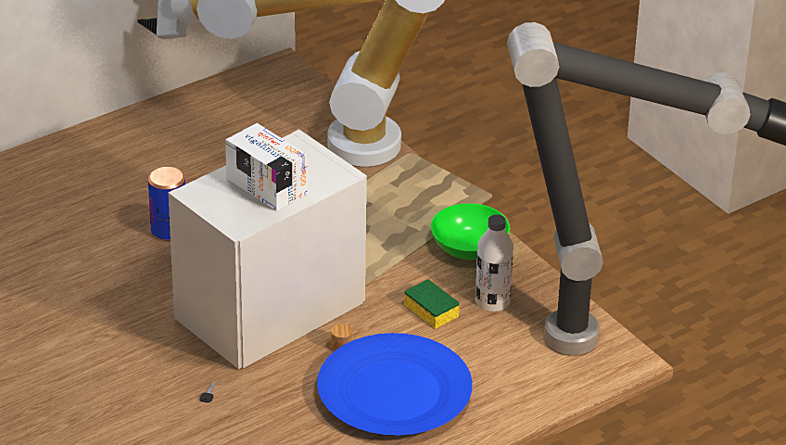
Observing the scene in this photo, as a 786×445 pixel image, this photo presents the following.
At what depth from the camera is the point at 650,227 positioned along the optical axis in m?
5.94

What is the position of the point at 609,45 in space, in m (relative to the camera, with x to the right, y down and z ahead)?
(0.579, -0.472, 6.579)

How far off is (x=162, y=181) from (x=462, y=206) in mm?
543

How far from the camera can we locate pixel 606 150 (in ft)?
20.32

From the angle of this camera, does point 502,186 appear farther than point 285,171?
Yes

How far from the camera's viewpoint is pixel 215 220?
403.3cm

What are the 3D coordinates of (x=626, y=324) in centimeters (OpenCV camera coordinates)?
(53.5, 23.5, 564.7)

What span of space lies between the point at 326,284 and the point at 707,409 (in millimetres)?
1495

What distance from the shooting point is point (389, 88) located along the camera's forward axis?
14.992ft

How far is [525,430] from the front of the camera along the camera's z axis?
404.3 centimetres

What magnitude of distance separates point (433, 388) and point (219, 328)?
1.229 feet

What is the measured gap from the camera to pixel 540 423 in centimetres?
405.8

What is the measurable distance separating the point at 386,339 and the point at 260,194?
347mm

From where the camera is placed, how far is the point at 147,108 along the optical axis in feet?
15.63

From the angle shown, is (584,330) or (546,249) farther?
(546,249)

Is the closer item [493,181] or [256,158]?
[256,158]

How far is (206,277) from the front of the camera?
4108mm
